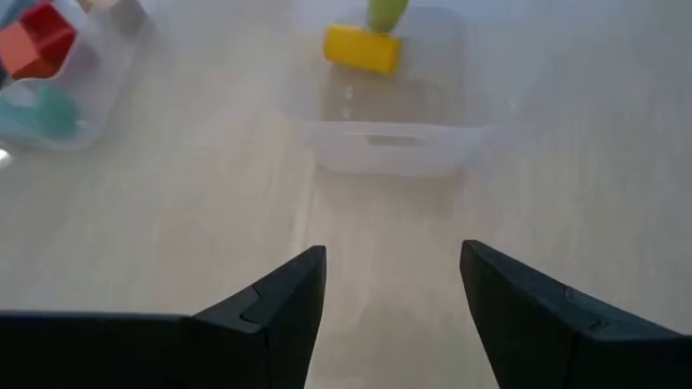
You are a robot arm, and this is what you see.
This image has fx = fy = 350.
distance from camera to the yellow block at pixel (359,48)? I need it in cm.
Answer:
28.2 cm
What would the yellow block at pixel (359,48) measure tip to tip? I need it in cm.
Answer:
6.2 cm
